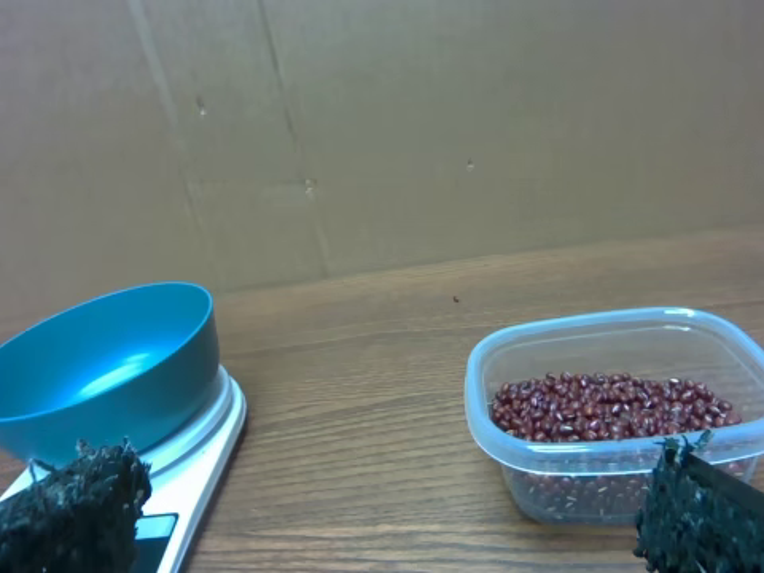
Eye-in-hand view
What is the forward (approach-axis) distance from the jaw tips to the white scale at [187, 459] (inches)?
about 7.7 in
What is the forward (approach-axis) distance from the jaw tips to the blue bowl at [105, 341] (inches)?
about 11.6 in
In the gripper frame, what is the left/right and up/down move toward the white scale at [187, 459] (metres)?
left: 0.149 m / down: 0.182 m
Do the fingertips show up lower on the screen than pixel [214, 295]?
yes
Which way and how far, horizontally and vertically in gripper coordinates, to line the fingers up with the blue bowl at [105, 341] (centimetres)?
left: 24.9 cm / down: 14.9 cm
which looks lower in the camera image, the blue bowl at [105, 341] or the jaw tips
the jaw tips
